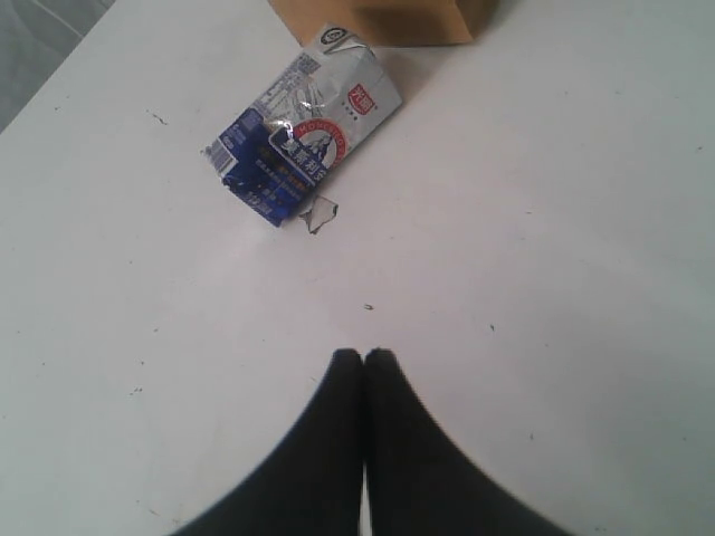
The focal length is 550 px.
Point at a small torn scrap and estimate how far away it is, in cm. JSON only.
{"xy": [324, 211], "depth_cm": 29.9}
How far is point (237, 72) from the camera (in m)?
0.417
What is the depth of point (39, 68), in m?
0.692
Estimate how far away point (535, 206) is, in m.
0.235
